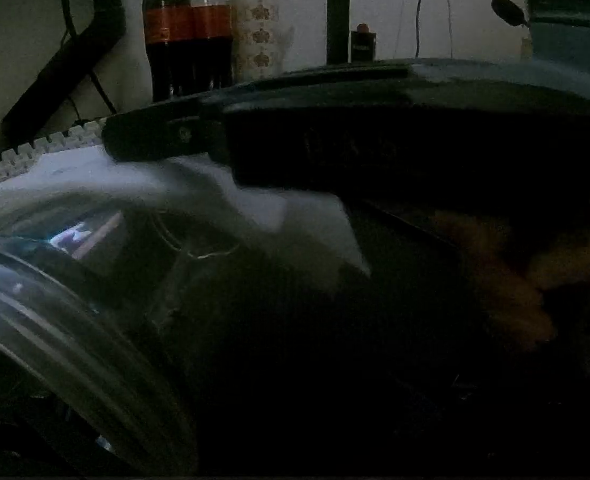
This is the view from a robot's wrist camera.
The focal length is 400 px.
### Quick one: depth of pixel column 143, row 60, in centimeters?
Somewhere near 57.4 cm.

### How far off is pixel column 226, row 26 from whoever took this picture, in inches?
Roughly 19.3 in.

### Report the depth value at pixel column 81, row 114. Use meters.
Around 0.527 m.

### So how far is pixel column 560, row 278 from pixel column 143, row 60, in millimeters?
Roughly 649 mm in a straight line.

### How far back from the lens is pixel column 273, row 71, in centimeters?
Estimated at 59.8 cm.

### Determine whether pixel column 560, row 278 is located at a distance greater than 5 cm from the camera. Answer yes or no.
yes

